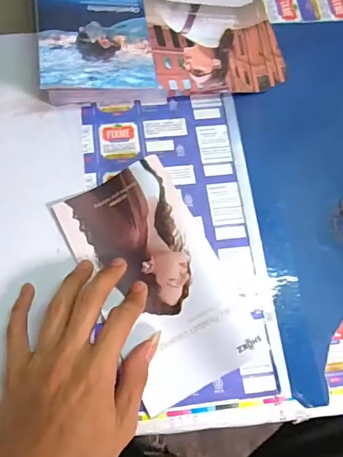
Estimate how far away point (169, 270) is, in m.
0.324
